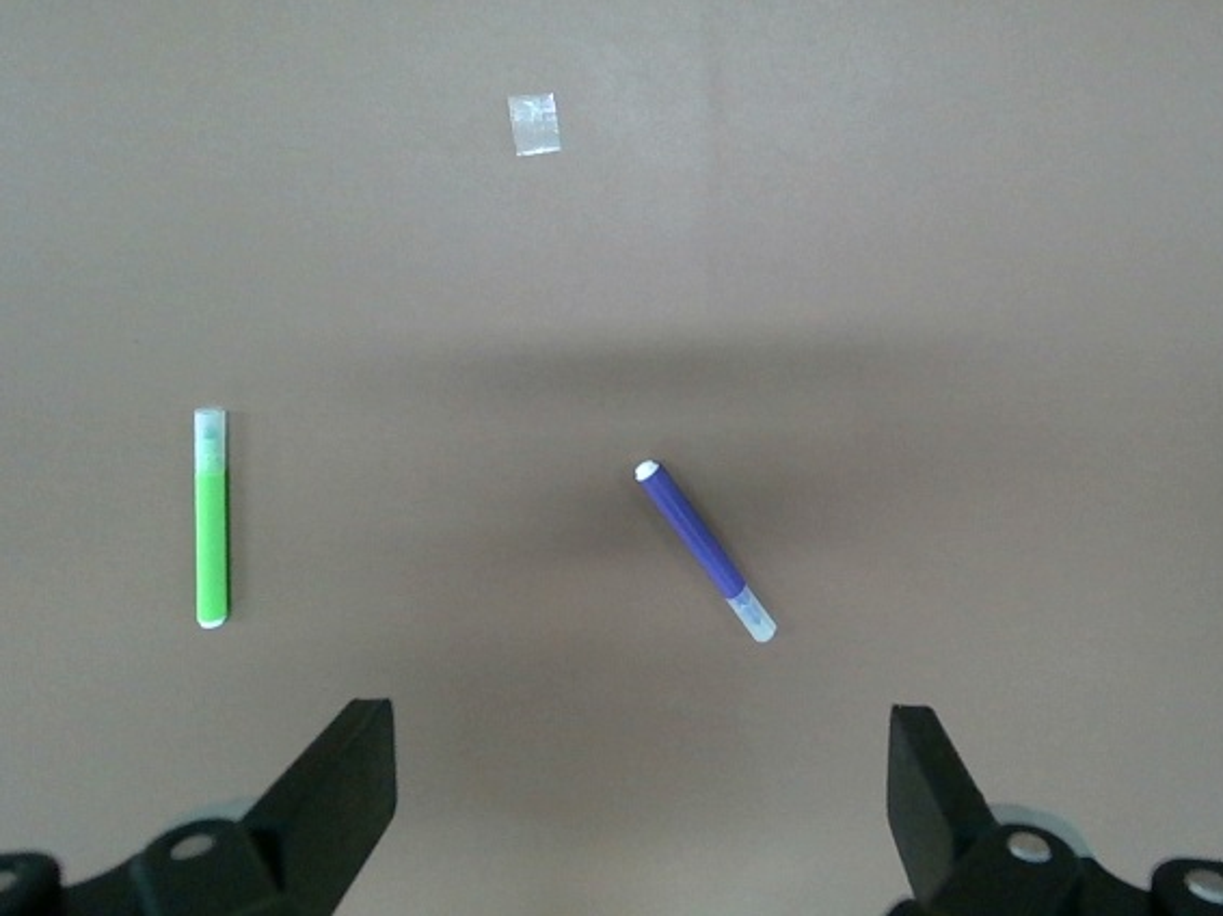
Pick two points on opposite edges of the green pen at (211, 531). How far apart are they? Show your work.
Actual size ≈ 13.3 cm
Edges: (211, 409), (211, 627)
Size in the image = 627 − 409 = 218 px
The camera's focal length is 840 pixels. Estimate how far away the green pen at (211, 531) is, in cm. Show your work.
Distance from the camera = focal length × actual size ÷ size in the image = 840 × 13.3 ÷ 218 = 51.2 cm
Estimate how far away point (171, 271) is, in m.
0.459
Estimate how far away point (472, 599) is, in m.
0.508
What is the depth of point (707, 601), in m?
0.513
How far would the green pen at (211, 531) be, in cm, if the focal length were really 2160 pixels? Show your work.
Distance from the camera = focal length × actual size ÷ size in the image = 2160 × 13.3 ÷ 218 = 131.8 cm
